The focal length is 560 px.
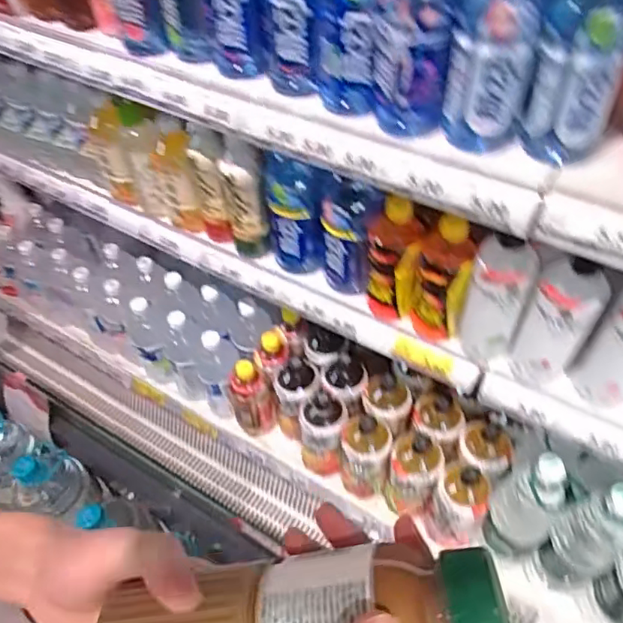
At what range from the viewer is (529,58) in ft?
1.624

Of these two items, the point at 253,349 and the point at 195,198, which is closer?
the point at 195,198

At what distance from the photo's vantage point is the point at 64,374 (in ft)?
4.287

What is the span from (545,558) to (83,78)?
3.092 feet

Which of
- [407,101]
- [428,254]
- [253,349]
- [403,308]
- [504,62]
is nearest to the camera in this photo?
[504,62]

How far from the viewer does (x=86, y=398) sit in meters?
1.301

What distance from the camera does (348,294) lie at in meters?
0.831

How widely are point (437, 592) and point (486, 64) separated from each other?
437mm

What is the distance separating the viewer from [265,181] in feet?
2.438

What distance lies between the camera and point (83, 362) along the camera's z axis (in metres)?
1.270

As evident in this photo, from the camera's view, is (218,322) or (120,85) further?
(218,322)

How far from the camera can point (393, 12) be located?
1.639 ft

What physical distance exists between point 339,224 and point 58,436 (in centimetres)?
86.7

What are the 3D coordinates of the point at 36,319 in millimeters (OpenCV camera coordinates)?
(-643, 18, 1306)

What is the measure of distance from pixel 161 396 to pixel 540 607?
80.3cm

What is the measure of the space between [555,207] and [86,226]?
1.041 m

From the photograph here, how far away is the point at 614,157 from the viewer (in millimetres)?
534

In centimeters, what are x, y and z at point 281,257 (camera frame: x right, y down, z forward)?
(-4.5, -8.2, 84.4)

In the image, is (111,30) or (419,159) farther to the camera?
(111,30)

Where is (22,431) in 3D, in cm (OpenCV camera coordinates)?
(-64.8, 27.0, 125.4)

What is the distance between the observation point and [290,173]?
72.8 cm

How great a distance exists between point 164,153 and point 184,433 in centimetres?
61.0

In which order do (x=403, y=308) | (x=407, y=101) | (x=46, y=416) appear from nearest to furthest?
(x=407, y=101)
(x=403, y=308)
(x=46, y=416)
